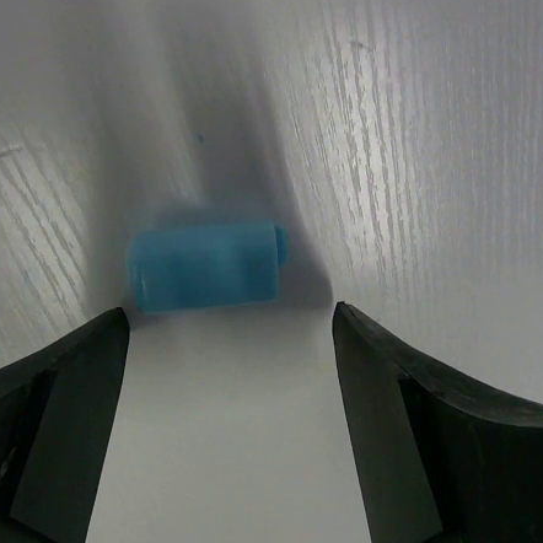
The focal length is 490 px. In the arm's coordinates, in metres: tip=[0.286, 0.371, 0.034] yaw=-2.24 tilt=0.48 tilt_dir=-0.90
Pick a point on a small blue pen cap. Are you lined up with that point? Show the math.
Small blue pen cap: at (205, 269)
Where the gripper would land: (227, 302)
Error right in the image ≈ -0.007 m
Error up in the image ≈ 0.019 m
Image right, in the arm's axes = (cos(yaw), sin(yaw)) = (cos(-2.24), sin(-2.24)) = (-0.620, -0.784)
Image up, in the arm's axes = (-sin(yaw), cos(yaw)) = (0.784, -0.620)
Move = error right × image right + error up × image up = -0.007 × (-0.620, -0.784) + 0.019 × (0.784, -0.620) = (0.019, -0.006) m
Goal = tip + move = (0.286, 0.371) + (0.019, -0.006) = (0.305, 0.365) m
Distance to move = √(0.019² + (-0.006)²) = 0.01992 m
Lined up (within 0.02 m)? 0.01992 < 0.02, so yes
